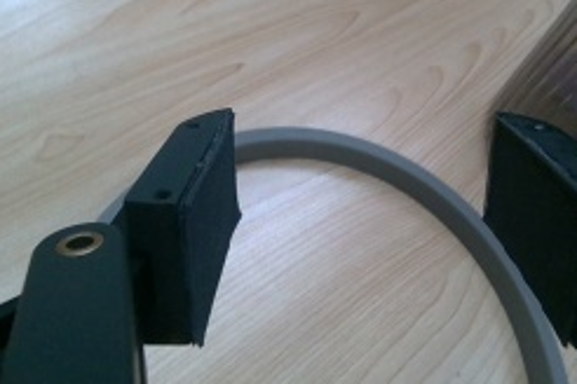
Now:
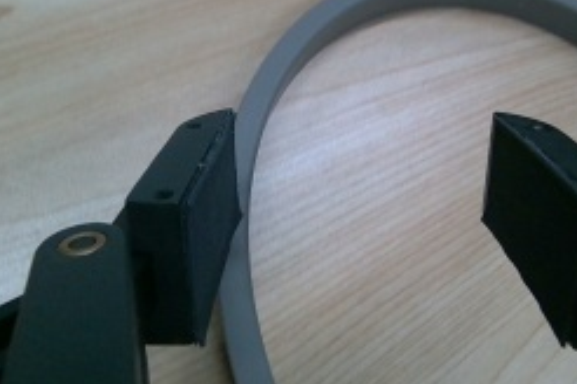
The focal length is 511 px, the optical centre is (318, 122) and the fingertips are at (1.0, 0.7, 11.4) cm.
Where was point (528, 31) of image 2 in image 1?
[323, 168]
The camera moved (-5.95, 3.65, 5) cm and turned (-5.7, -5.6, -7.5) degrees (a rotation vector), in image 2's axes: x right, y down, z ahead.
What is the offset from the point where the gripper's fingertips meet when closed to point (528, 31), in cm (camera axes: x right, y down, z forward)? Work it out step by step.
Same point in image 1: (323, 168)
Lens distortion: small
With the camera's turn undone = (323, 168) rotated by (5.7, 5.6, 7.5) degrees = (370, 121)
Parallax in x = 370 − 528 = -158 px
Pixels from centre = 370 − 318 = 52 px
Depth = (focal length × move right − pixels from centre × move ahead) / parallax = (511 × (-5.95) − 52 × 5) / (-158) = (-3040.45 − 260) / (-158) = -3300.45 / (-158) = 20.9 cm
Right of the camera = (x − centre x) × depth / focal length = (528 − 318) × 20.9 / 511 = 8.6 cm
Down from the camera = (y − centre y) × depth / focal length = (31 − 122) × 20.9 / 511 = -3.7 cm
Offset = (right, down, depth) − fingertips = (8.6, -3.7, 20.9) − (1.0, 0.7, 11.4) = (7.6, -4.4, 9.5) cm
Between the fingers? no
